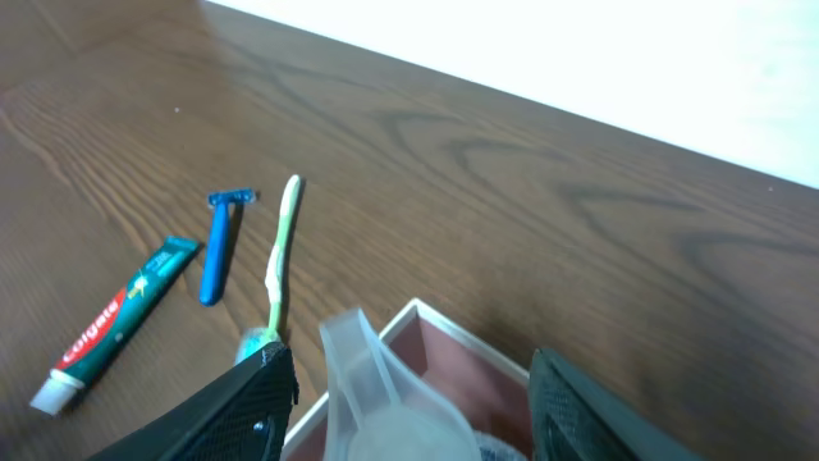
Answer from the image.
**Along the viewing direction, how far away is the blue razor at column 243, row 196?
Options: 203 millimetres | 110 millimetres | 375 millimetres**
375 millimetres

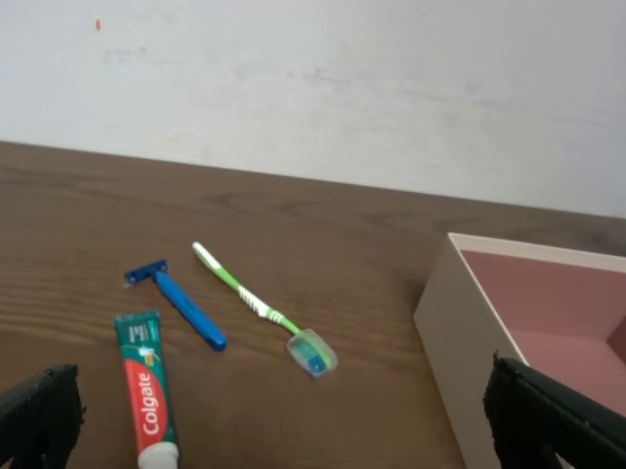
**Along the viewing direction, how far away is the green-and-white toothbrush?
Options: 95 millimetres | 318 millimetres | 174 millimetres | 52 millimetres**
318 millimetres

